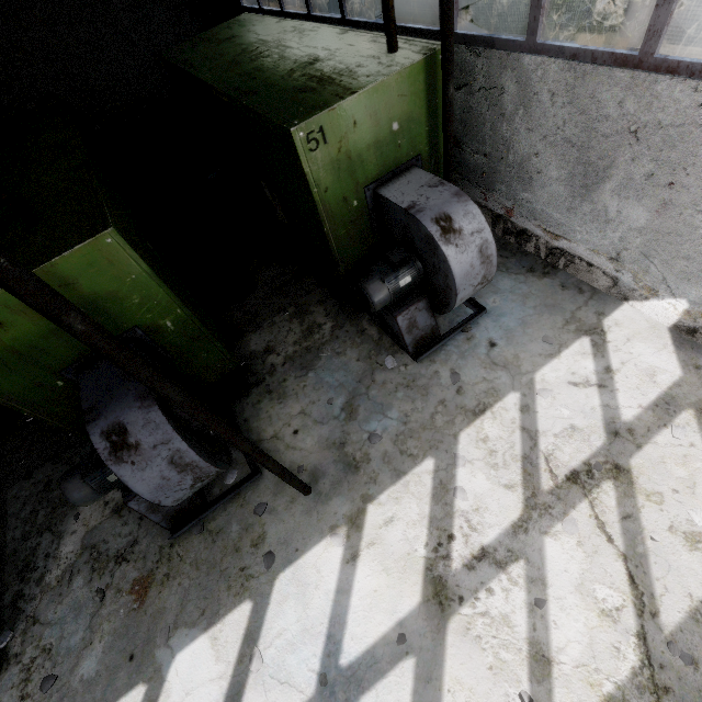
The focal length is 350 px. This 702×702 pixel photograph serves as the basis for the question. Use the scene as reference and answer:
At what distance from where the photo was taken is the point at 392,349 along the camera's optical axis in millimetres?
5371

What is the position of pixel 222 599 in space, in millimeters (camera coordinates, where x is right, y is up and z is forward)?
(-1464, -2823, 3988)

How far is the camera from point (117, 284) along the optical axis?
351cm

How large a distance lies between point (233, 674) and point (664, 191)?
266 inches

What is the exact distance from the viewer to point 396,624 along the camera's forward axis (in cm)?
351

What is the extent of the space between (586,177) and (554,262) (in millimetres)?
1441

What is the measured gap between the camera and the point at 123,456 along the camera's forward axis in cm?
329

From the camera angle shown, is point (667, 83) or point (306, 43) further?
point (306, 43)

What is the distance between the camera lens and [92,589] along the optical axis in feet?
14.4

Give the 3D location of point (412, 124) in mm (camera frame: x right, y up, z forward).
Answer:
(740, 2705, 4191)

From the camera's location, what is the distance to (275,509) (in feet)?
14.5

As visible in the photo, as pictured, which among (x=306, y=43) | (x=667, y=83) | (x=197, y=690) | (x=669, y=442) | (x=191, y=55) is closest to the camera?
(x=667, y=83)

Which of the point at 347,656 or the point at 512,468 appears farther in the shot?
the point at 512,468

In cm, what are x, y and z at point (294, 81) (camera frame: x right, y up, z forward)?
(-68, 325, 423)

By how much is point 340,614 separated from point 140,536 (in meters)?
2.84

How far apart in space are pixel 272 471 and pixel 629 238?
16.5 feet

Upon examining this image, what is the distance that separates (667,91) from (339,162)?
3.17 metres

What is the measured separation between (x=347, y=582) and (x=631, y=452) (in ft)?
11.3

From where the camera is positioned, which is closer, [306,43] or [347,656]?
[347,656]

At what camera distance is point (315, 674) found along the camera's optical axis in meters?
3.44

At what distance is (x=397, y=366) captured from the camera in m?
5.18

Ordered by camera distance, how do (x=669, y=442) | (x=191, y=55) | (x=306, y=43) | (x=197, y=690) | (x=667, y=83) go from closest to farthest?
1. (x=667, y=83)
2. (x=197, y=690)
3. (x=669, y=442)
4. (x=306, y=43)
5. (x=191, y=55)

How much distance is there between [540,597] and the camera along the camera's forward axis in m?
3.38
